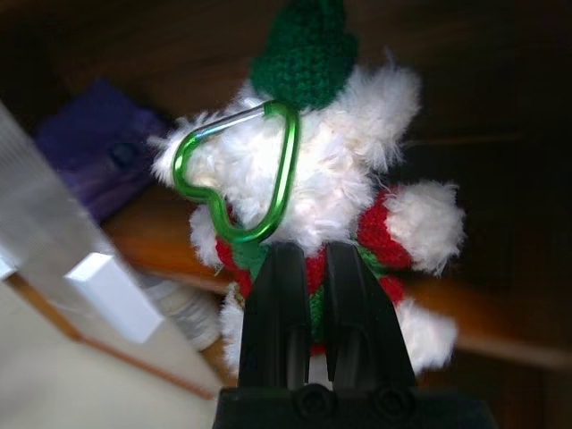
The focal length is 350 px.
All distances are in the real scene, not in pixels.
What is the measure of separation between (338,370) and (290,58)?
0.08m

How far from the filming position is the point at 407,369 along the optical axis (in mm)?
68

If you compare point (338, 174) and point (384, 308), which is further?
point (338, 174)

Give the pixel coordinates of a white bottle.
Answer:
[186,311]

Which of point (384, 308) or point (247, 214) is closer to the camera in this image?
point (384, 308)

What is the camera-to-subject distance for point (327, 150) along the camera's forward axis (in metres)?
0.10

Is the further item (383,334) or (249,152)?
(249,152)

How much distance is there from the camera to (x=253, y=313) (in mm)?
78

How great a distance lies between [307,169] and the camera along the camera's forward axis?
9.6 cm

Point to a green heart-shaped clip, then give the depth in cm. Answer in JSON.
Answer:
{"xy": [241, 179], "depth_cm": 9.8}

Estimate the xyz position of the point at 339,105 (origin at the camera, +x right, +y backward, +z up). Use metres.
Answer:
(0.016, -0.098, 0.029)

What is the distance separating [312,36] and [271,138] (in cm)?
2.7

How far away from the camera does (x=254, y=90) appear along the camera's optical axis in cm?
10.2

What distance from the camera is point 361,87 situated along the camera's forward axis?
9.8 cm

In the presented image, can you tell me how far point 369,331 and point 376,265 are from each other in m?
0.04

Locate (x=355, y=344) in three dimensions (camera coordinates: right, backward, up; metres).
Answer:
(0.015, -0.072, -0.026)

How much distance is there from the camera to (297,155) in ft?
0.31

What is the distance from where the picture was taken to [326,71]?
9.2cm

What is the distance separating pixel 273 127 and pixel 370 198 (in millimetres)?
35

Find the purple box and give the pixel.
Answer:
(98, 148)
